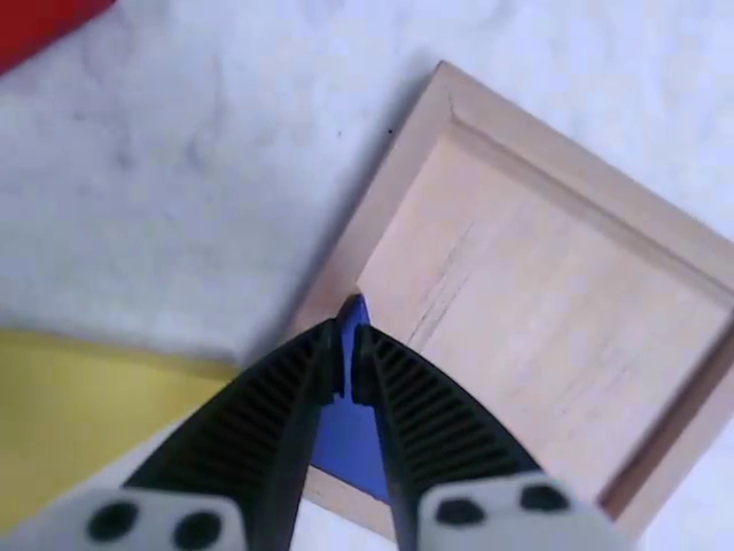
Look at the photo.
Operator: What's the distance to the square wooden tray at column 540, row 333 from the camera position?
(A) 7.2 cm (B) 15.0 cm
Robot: (B)
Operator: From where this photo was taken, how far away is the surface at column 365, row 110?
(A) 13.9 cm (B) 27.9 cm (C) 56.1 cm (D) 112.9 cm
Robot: (A)
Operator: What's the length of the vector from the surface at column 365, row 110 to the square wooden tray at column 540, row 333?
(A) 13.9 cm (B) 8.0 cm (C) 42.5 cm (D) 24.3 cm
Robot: (B)
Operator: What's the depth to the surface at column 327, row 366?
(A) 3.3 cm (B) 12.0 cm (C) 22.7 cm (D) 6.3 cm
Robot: (B)
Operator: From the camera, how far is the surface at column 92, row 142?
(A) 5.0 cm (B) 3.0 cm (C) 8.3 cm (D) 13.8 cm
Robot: (D)
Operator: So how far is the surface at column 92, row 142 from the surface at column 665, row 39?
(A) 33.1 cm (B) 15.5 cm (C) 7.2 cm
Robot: (B)
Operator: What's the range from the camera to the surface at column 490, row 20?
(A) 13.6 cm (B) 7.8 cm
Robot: (A)
